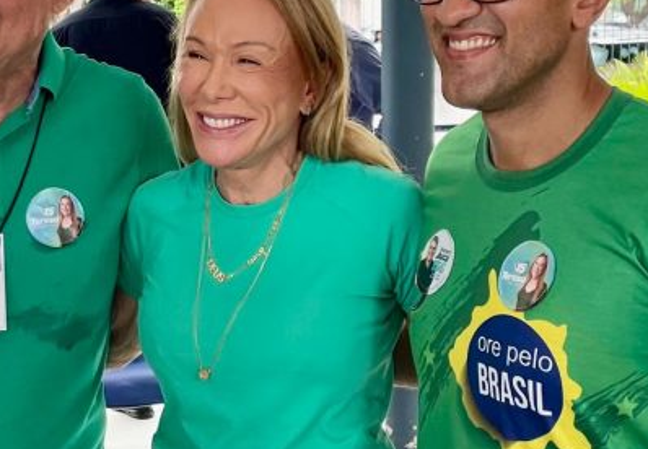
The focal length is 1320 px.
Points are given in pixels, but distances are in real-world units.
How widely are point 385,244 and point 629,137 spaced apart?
13.5 inches

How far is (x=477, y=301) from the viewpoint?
4.52 feet

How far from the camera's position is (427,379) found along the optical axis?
1.43m

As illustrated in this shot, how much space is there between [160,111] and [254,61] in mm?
278

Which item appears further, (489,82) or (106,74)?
(106,74)

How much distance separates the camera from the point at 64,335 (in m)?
1.67

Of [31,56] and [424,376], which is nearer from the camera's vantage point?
[424,376]

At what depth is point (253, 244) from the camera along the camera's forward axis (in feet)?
5.12

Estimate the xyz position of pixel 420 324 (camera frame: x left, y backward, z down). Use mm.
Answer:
(-106, -1454, 110)

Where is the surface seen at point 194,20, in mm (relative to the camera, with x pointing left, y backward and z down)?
(161, -1626, -254)

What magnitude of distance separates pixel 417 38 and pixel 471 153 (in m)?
2.79

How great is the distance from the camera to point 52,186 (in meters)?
1.69

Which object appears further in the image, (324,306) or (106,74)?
(106,74)

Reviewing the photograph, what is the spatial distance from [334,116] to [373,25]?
1536 centimetres

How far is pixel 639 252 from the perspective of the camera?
4.18 ft

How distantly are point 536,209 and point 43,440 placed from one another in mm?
707

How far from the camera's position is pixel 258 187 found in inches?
63.6

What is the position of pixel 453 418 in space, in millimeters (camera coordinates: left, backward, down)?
(-135, -1390, 204)

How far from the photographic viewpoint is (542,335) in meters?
1.31

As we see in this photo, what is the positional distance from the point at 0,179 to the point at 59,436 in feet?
1.11

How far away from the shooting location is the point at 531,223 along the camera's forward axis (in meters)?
1.35
